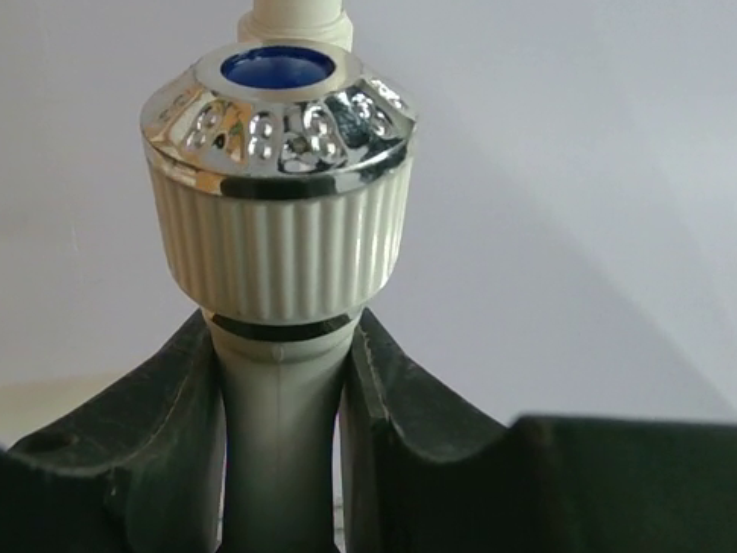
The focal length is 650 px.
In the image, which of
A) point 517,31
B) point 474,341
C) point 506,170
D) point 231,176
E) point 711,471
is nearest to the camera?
point 711,471

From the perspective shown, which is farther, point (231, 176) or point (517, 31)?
point (517, 31)

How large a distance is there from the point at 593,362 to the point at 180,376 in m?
0.61

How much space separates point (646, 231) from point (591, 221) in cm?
5.6

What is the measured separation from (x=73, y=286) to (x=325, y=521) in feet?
1.48

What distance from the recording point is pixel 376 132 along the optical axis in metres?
0.09

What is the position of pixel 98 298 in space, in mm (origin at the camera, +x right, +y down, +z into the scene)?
(-224, 19, 516)

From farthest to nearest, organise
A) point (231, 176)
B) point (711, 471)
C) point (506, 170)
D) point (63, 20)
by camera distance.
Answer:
point (506, 170) → point (63, 20) → point (231, 176) → point (711, 471)

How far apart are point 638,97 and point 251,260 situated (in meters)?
0.55

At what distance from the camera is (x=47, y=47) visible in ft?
1.44

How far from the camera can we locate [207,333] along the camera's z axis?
0.390 ft

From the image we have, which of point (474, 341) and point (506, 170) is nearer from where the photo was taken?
point (506, 170)

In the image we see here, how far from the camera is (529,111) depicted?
21.47 inches

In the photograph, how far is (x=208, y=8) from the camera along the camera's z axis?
1.498 feet

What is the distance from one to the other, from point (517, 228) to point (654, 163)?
0.425 feet

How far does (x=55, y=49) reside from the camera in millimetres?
441

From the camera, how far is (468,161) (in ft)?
1.80

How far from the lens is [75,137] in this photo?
0.47 metres

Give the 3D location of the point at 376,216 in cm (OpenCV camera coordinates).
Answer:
(0.1, -0.9, 9.4)

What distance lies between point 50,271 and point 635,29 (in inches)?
20.06

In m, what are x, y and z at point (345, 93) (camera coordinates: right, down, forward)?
(-0.003, -0.026, 0.092)

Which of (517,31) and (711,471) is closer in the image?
(711,471)

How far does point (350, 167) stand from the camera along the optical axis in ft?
0.28
